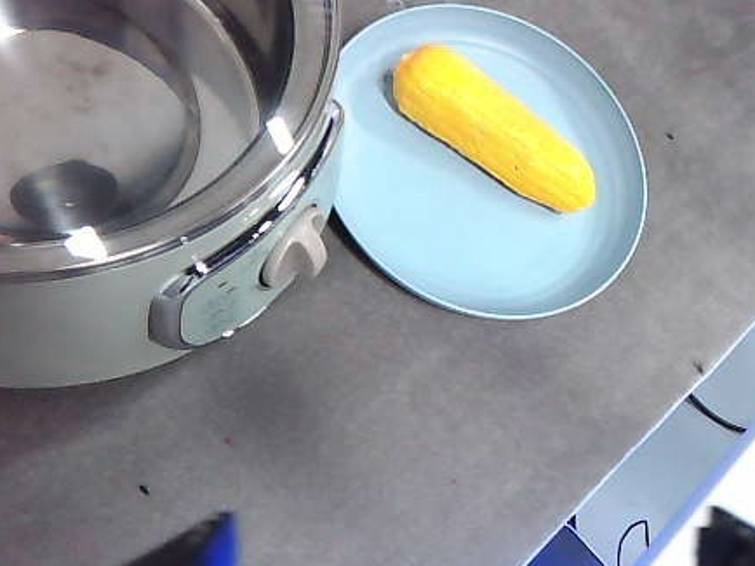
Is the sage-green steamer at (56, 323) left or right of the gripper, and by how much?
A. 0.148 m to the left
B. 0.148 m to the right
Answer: A.
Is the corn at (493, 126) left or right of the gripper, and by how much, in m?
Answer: 0.014 m to the right
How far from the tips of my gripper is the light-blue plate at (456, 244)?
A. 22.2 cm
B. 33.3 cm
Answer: B.
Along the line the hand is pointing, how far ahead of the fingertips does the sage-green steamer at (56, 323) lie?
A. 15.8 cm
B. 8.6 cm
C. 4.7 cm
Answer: A.
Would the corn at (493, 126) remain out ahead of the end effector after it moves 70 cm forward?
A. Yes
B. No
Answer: B.
